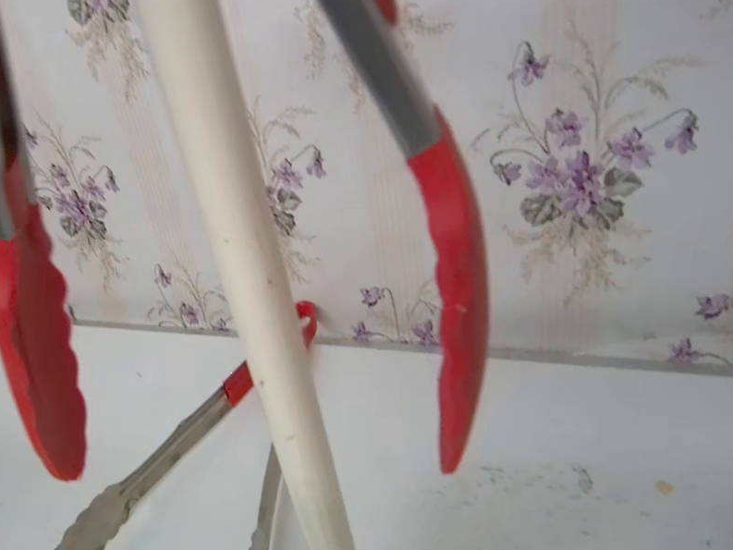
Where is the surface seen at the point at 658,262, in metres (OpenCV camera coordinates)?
(0.190, -0.005, 0.498)

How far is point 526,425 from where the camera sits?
0.460 metres

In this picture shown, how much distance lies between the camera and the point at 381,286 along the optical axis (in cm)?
56.2

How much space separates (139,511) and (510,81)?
1.256ft

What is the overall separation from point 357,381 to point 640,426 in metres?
0.188

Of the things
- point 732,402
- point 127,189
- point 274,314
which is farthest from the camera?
point 127,189

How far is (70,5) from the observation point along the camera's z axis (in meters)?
0.480

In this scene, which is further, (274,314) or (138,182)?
(138,182)

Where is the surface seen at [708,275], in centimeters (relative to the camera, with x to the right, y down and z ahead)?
(21.7, 0.3, 49.2)

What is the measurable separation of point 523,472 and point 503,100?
0.231m

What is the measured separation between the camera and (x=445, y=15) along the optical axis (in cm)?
44.6

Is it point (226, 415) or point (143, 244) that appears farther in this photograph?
point (143, 244)

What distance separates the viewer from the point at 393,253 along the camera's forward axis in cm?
54.5

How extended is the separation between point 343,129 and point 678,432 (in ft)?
0.949

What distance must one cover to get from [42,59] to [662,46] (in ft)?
1.508

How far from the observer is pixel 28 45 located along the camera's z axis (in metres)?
0.507

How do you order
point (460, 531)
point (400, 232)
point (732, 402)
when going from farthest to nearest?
point (400, 232) → point (732, 402) → point (460, 531)

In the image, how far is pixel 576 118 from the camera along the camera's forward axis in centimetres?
46.7

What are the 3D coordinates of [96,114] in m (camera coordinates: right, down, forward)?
(-0.243, -0.137, 0.532)

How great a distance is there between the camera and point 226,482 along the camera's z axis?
445 millimetres

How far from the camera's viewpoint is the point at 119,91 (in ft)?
1.693

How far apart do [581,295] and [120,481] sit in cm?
37.7

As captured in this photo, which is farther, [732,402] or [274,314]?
[732,402]
